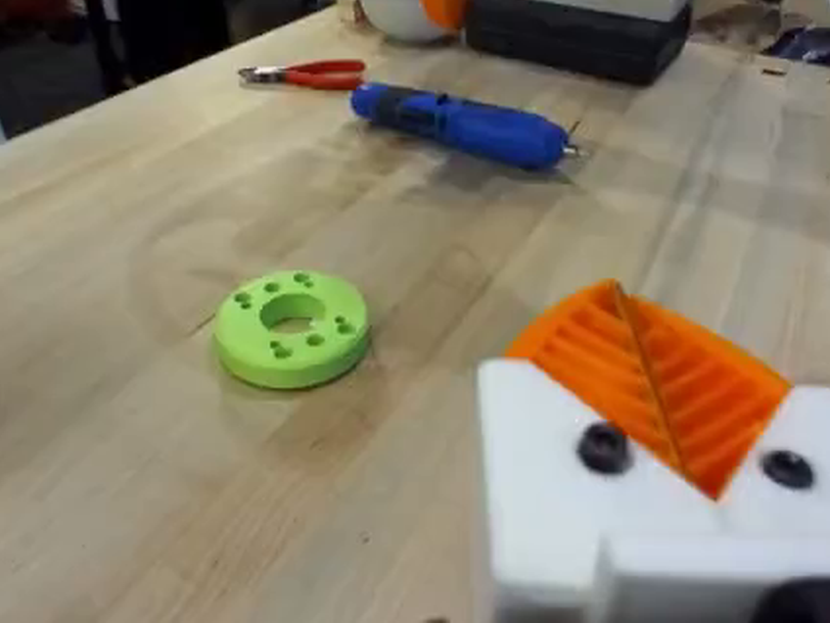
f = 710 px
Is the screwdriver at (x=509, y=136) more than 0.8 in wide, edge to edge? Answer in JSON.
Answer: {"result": true}
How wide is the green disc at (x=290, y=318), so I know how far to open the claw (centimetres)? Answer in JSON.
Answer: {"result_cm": 8.5}
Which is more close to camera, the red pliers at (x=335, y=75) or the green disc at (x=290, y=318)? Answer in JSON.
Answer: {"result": "green disc"}
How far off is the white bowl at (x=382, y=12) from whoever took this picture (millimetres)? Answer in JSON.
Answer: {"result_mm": 832}
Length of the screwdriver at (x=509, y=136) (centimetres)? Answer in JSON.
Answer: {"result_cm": 21.1}
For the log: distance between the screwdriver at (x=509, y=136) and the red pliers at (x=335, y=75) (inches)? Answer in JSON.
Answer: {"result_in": 10.3}
